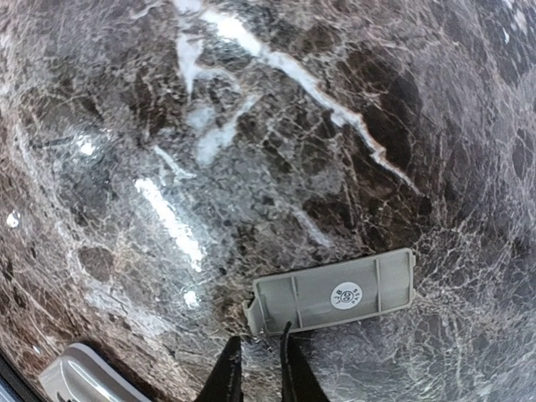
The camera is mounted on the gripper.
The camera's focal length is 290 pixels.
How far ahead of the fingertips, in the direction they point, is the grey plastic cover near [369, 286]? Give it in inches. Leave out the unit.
0.3
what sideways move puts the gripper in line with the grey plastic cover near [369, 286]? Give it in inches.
1.5 right
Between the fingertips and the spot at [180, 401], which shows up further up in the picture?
the fingertips
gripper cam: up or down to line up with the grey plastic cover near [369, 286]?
up
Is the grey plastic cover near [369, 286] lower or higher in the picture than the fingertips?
higher
